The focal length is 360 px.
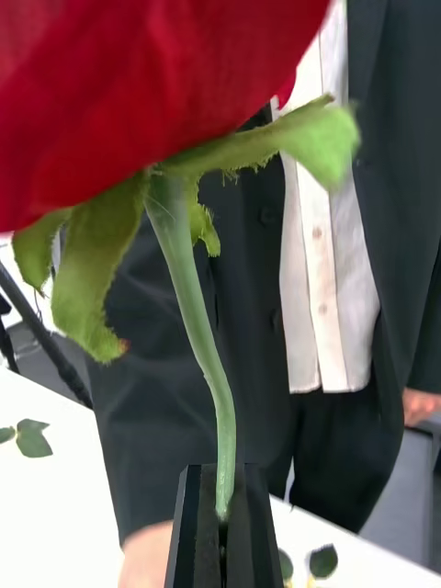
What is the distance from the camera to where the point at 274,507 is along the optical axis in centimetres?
45.8

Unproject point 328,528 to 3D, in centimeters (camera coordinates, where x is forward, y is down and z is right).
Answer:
(43.0, 28.1, 13.5)

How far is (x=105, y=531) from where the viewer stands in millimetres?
444

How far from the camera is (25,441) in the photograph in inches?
22.69

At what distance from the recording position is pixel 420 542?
1063 mm

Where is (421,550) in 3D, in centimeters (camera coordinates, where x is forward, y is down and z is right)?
(104.3, 74.6, 59.9)

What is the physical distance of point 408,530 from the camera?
1.093 meters

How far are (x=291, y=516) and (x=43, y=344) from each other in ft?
2.941

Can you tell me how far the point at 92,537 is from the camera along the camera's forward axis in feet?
1.438

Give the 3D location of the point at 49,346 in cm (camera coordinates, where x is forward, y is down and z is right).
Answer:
(109.6, 15.7, -50.8)

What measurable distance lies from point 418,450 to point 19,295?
4.855ft

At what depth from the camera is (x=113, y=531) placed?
0.443 meters

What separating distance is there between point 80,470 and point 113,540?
0.407 feet

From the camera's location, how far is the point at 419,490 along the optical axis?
3.941 feet

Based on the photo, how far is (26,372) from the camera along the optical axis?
6.317ft
